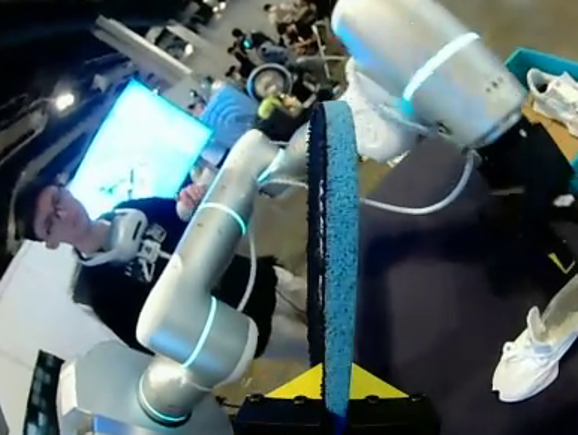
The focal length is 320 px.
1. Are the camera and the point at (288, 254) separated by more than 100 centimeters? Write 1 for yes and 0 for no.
1
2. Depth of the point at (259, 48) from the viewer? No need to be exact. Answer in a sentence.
The range from the camera to the point at (259, 48) is 311 centimeters.
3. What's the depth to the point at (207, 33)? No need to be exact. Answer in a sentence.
The point at (207, 33) lies at roughly 625 centimeters from the camera.
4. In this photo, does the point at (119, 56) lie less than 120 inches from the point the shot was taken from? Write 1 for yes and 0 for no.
0
